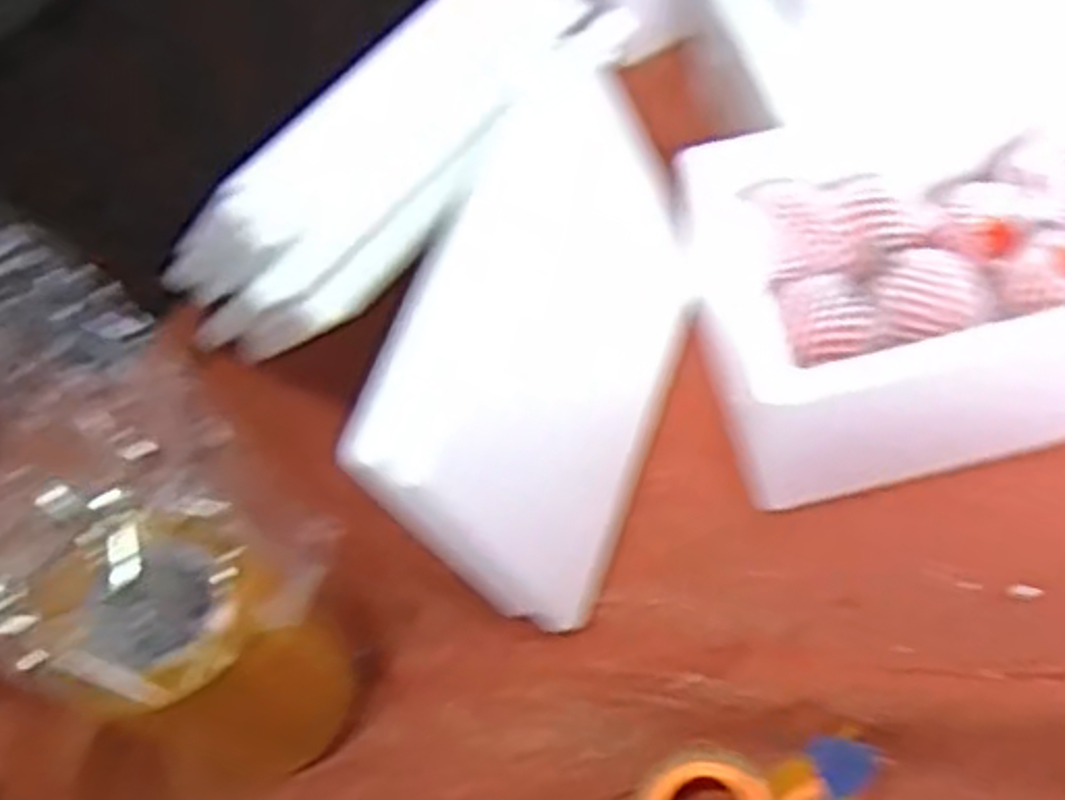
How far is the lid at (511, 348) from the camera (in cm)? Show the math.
Endpoints: (613, 75), (402, 526)
Physical size ≈ 34.7 cm
Size in the image = √((613 − 402)² + (526 − 75)²) = 498 px
Focal length ≈ 1190 px
Depth = focal length × physical size / size in the image = 1190 × 34.7 / 498 = 82.9 cm
